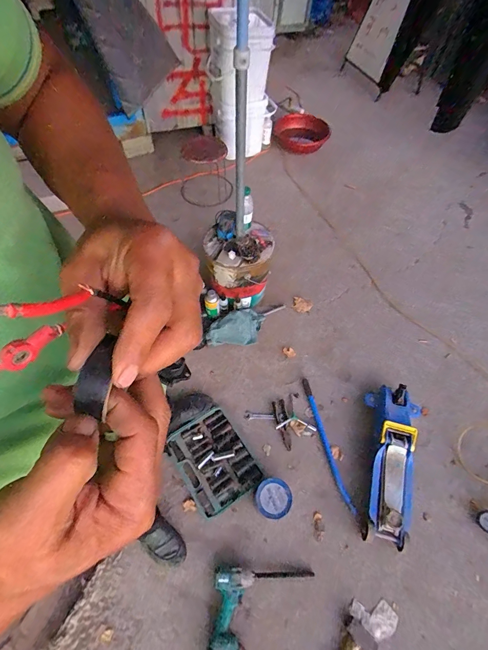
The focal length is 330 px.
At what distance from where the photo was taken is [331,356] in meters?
1.43

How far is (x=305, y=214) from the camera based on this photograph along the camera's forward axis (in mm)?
1799

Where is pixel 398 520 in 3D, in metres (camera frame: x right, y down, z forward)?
(0.494, 0.627, 1.044)

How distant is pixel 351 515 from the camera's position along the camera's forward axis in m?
1.11

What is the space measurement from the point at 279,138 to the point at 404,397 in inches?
74.61

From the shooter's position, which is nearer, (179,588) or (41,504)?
(41,504)

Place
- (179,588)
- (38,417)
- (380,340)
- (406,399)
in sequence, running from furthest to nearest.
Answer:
(380,340) > (406,399) > (179,588) > (38,417)

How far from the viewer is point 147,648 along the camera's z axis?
939mm

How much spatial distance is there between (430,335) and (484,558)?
0.84 meters

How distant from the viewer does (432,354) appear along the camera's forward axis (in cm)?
143.4

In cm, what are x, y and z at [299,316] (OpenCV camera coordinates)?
(26.3, -4.0, 154.0)

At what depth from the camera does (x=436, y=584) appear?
1.04 metres

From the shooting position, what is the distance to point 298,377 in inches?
53.88

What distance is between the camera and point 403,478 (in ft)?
3.59

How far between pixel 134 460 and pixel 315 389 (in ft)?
4.09

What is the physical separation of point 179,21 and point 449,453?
2.37 metres

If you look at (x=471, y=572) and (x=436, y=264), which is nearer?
(x=471, y=572)

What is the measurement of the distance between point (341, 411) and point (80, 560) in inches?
49.35

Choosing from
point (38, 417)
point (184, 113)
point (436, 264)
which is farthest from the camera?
point (184, 113)

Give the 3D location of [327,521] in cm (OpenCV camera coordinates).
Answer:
(28.6, 67.0, 110.9)

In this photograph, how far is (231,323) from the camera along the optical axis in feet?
4.71

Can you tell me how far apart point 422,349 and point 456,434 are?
0.37 m

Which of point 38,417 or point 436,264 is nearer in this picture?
point 38,417
